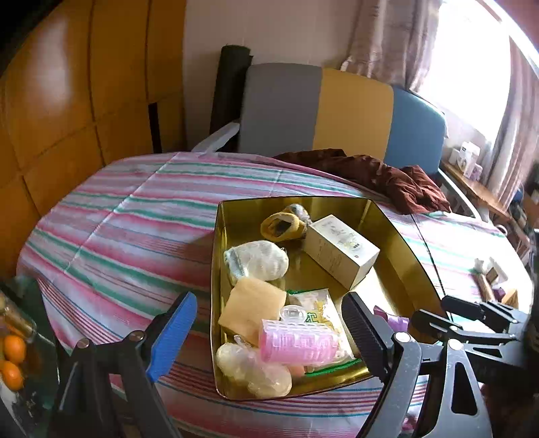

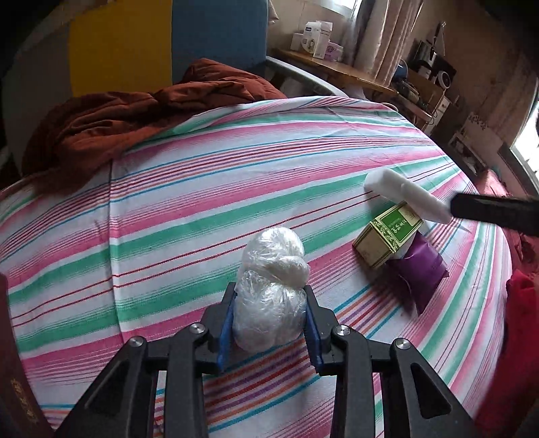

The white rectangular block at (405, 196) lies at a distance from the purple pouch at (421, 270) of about 72 millimeters.
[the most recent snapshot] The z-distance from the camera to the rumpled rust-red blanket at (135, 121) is 174 millimeters.
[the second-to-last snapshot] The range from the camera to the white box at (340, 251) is 253 millimeters.
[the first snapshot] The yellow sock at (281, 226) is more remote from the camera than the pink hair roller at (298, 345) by 150 millimeters.
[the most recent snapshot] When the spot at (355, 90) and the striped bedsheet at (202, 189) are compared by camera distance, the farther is the spot at (355, 90).
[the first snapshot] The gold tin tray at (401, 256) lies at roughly 276 millimeters from the camera.
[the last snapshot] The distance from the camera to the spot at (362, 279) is 146 millimeters.
